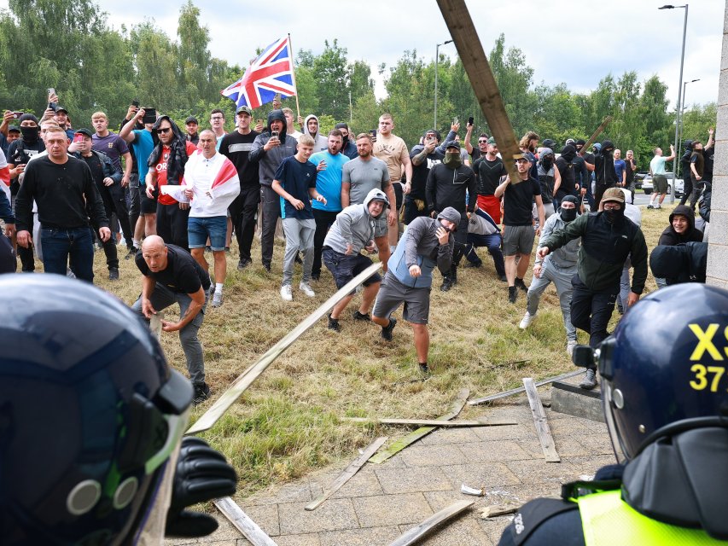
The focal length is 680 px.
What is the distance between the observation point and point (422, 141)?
429 inches

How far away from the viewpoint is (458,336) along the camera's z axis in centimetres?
845

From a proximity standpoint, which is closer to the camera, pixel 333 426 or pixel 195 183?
pixel 333 426

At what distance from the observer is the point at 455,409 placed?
20.5 ft

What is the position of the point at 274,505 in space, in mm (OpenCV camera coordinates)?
(-573, 1487, 4332)

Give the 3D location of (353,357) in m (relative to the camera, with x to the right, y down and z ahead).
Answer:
(-0.11, 0.93, 7.43)

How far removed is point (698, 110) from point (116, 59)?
52.3 metres

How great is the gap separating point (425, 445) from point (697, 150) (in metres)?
10.6

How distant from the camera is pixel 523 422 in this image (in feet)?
19.6

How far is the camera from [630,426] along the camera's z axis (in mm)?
1387

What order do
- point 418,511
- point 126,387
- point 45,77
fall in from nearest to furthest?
point 126,387, point 418,511, point 45,77

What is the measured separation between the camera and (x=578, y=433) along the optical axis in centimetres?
566

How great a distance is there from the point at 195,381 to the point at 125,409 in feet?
17.4

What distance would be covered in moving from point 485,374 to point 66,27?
147ft

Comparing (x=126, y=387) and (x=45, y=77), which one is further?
(x=45, y=77)

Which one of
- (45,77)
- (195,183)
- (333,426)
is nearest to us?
(333,426)

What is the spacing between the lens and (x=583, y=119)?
2642 inches

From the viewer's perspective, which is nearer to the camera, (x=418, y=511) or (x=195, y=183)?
(x=418, y=511)

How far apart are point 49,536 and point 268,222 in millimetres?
8166

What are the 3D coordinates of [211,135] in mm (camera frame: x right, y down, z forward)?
(-1741, -1571, 7726)

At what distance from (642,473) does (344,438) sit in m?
4.35

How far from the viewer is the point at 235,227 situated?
949cm

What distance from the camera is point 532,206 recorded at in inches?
382
